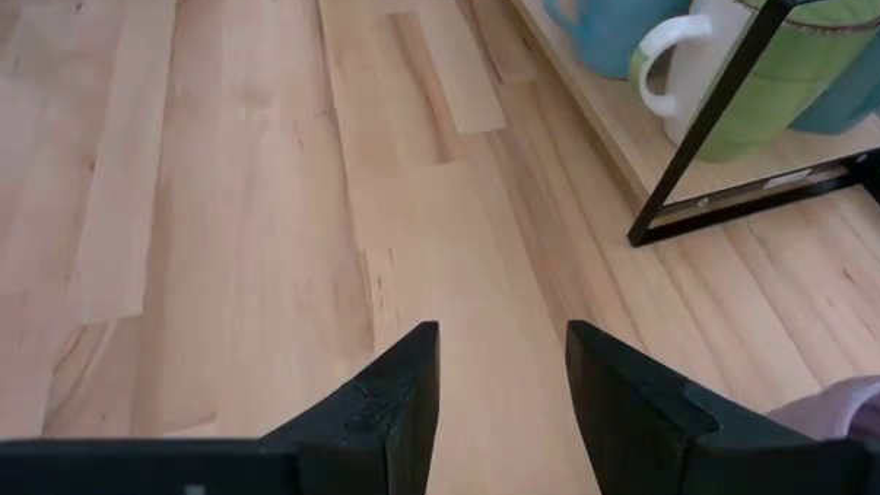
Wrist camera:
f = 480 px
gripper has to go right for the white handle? yep
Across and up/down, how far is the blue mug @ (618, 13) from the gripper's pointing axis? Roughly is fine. In the tool frame, pointing the fingers straight at the blue mug @ (618, 13) calls for a shift of 9 cm to the right and 10 cm up.
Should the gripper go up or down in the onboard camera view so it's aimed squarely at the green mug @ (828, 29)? Up, toward the green mug @ (828, 29).
